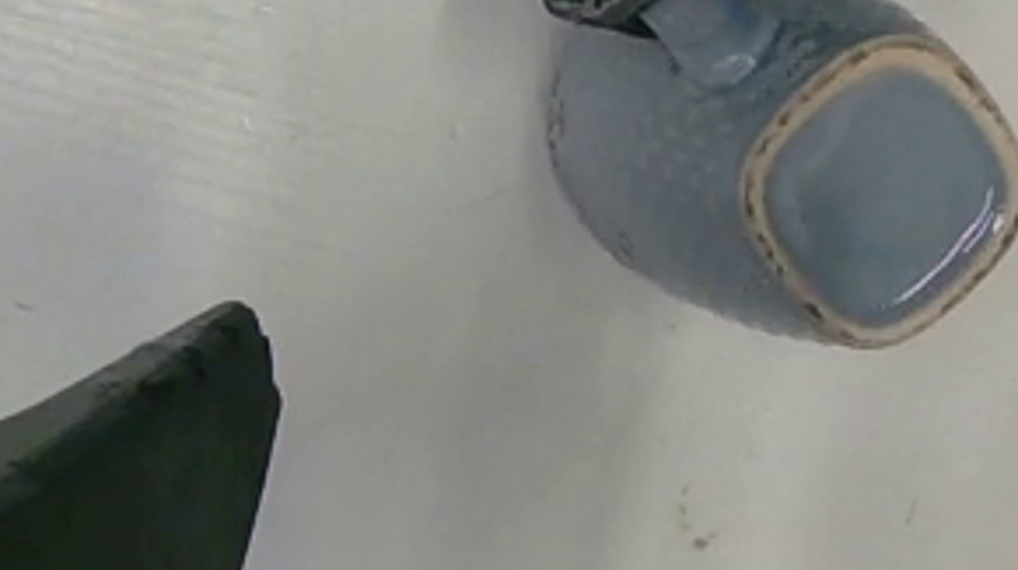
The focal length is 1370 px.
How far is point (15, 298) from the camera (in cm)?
23.4
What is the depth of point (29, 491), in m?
0.093
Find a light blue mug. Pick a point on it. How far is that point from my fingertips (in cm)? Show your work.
Where the fingertips would meet: at (653, 338), depth ≈ 14.9 cm
Light blue mug: at (788, 159), depth ≈ 20.2 cm
Forward = object depth - fingertip depth = 20.2 - 14.9 = 5.3 cm
Right of the fingertips ≈ 2.0 cm
Down from the fingertips ≈ -2.0 cm
Straight-line distance = √(forward² + right² + down²) = √(5.3² + 2.0² + (-2.0)²) = 6.0 cm
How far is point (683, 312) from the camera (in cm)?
28.7
